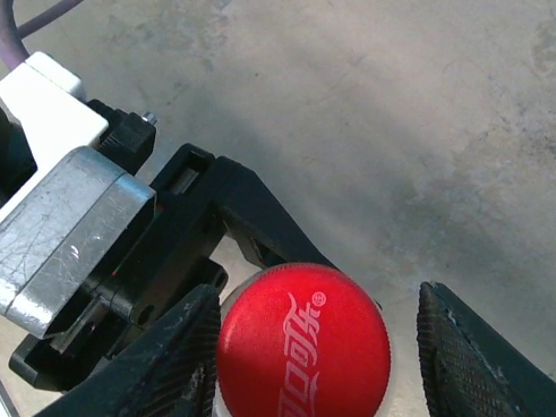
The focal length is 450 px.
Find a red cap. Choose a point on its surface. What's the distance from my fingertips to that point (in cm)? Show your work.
Where the fingertips would meet: pixel (319, 307), depth ≈ 9.6 cm
Red cap: pixel (304, 348), depth ≈ 8.0 cm
Forward = object depth - fingertip depth = 8.0 - 9.6 = -1.6 cm
Right of the fingertips ≈ -0.3 cm
Down from the fingertips ≈ 0.2 cm
Total distance = sqrt(forward^2 + right^2 + down^2) = sqrt((-1.6)^2 + (-0.3)^2 + 0.2^2) = 1.6 cm
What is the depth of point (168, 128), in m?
0.385
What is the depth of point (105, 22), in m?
0.444
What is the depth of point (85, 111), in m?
0.123
